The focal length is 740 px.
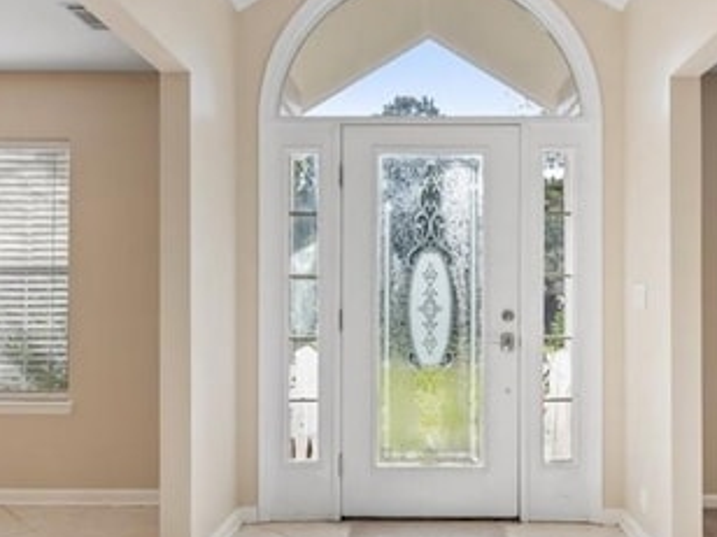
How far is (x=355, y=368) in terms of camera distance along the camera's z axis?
4079 millimetres

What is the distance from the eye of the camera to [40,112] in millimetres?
4764

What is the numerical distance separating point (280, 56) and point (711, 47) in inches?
88.3

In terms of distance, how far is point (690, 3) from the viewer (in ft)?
9.99

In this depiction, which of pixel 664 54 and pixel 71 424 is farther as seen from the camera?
pixel 71 424

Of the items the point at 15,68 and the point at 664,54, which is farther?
the point at 15,68

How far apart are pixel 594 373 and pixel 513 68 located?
5.75 feet

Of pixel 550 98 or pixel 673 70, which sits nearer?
pixel 673 70

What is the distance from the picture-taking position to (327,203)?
415 cm

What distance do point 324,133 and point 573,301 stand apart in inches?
65.2

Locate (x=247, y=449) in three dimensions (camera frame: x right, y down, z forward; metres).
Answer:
(-0.59, 1.00, 4.06)

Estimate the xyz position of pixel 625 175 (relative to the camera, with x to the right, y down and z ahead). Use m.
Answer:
(1.45, -0.50, 3.95)

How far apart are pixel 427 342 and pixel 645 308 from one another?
3.89ft

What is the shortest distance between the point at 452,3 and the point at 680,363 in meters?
2.34

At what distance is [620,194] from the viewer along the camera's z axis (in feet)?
13.0

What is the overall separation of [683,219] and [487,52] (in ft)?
5.11

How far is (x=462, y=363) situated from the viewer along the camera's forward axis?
4.07 metres

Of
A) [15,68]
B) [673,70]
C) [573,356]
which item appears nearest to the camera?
[673,70]

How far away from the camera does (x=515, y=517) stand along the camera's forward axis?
3.96 m

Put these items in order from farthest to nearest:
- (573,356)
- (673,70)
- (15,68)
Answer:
(15,68) → (573,356) → (673,70)

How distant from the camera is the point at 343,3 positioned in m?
4.23

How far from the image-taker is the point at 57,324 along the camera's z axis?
15.6ft

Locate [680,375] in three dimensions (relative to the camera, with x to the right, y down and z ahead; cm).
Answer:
(143, 48, 314)
